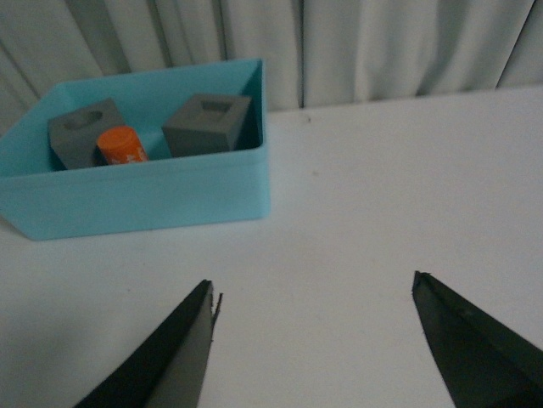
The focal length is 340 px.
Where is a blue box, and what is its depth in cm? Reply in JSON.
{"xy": [49, 201], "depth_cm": 36.4}
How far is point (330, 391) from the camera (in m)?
0.264
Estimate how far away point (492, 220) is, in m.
0.359
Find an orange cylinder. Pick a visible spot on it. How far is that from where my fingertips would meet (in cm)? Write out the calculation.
Where the fingertips would meet: pixel (298, 284), depth ≈ 10.0 cm
Orange cylinder: pixel (120, 144), depth ≈ 38.5 cm
Ahead = object depth − fingertip depth = 38.5 − 10.0 = 28.5 cm
Right of the fingertips ≈ -18.2 cm
Down from the fingertips ≈ -9.5 cm
Straight-line distance = √(ahead² + right² + down²) = √(28.5² + (-18.2)² + (-9.5)²) = 35.1 cm
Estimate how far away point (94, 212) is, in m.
0.383
